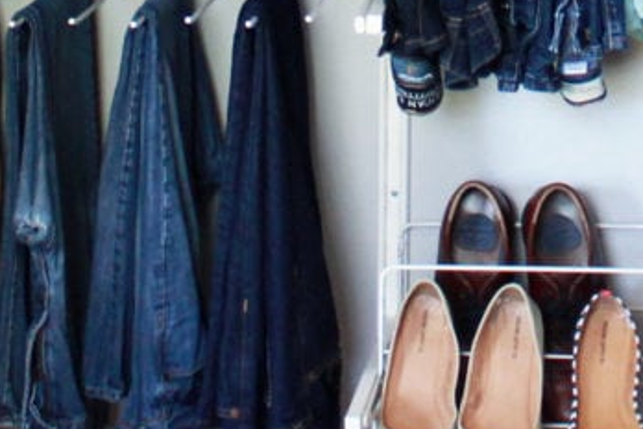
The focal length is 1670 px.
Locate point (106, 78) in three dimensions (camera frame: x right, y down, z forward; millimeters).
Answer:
(-345, -218, 2684)

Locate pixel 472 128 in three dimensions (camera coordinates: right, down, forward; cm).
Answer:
(23, -13, 259)

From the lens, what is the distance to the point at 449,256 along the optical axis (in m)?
2.55

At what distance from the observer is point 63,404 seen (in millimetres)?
2528

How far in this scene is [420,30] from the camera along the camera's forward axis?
88.9 inches

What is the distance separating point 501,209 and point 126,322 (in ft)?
1.94

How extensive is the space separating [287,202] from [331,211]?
0.22 meters

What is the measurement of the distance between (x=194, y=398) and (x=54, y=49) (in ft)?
1.89

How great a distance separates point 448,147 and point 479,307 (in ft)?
0.85

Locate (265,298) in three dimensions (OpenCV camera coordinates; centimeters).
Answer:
(-8, 12, 244)

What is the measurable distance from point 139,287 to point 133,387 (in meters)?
0.15

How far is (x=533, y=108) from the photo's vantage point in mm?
2567

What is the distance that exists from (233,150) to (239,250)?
147 mm

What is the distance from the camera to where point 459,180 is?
8.53 feet

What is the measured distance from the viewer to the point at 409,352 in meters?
2.49

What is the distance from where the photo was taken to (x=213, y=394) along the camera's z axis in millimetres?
2480

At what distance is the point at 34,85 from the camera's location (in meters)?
2.49

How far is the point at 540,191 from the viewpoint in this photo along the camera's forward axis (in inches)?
99.9
